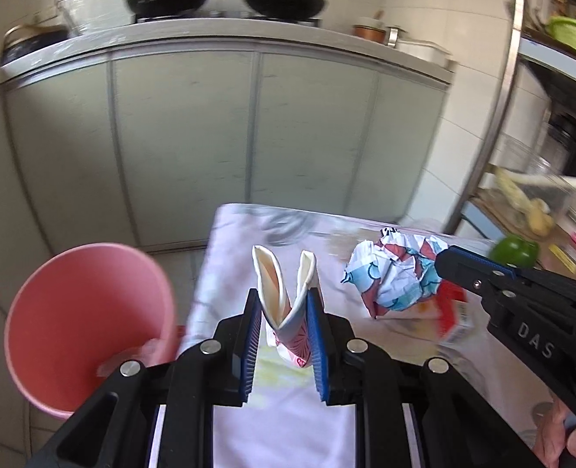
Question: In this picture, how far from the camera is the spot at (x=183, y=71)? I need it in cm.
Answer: 55.8 cm.

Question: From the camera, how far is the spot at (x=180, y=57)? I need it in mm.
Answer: 529 mm.

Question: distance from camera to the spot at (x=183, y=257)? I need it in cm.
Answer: 92.7 cm.

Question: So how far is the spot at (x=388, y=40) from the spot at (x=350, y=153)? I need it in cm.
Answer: 63.0 cm.

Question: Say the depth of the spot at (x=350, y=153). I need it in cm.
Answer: 89.5 cm.

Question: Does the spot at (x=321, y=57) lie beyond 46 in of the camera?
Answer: No.

